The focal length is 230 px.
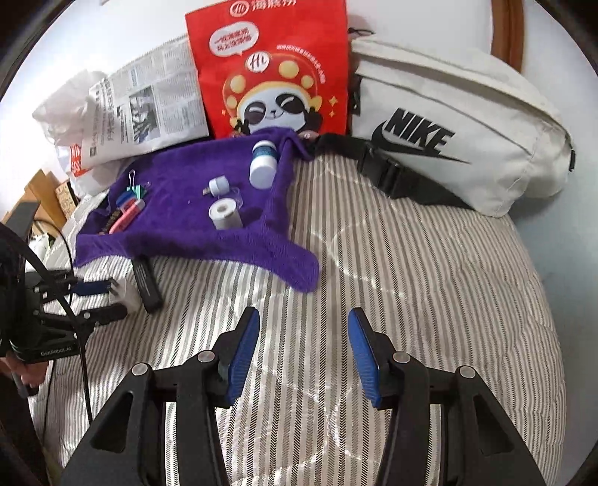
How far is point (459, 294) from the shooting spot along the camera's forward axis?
178 millimetres

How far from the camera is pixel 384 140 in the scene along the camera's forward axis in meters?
0.278

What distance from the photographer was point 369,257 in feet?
0.698

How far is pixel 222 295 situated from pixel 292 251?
0.076 metres

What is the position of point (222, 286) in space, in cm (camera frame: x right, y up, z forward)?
(-7.4, -3.1, 20.4)

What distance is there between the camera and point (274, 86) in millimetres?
267

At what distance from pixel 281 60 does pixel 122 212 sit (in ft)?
1.117

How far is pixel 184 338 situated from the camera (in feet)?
0.573

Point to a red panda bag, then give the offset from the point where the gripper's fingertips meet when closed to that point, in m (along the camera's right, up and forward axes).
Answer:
(272,70), offset (-0.044, 0.296, 0.120)

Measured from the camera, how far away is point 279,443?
0.398 feet

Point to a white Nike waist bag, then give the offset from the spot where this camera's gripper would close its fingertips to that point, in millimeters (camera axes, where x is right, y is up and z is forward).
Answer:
[449, 123], offset (168, 187, 65)

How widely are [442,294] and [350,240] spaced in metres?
0.105

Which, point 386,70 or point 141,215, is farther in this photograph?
point 141,215

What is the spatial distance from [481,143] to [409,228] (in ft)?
0.454

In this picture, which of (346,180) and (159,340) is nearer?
(159,340)

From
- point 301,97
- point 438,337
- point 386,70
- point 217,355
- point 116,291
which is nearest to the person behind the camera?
point 217,355

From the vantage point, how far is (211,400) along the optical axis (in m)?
0.058

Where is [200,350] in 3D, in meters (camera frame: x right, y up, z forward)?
(-0.087, -0.081, 0.168)

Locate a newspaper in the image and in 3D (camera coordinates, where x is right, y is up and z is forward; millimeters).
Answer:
[150,104], at (-270, 262, 274)

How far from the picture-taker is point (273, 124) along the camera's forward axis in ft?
1.036
